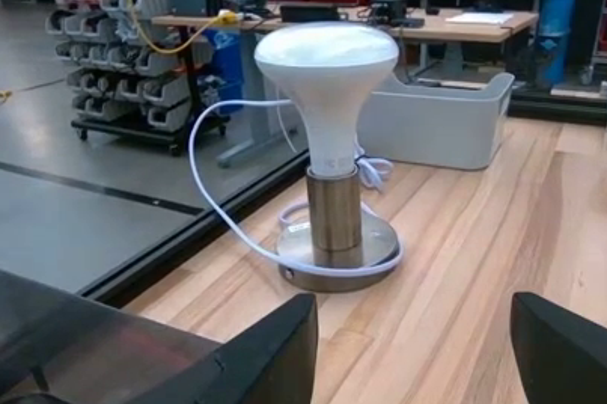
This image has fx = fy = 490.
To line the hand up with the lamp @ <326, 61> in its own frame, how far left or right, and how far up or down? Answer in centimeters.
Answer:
left 4.0 / up 5.3
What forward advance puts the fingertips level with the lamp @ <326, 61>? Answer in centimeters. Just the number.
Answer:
21.3
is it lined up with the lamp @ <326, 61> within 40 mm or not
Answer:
no
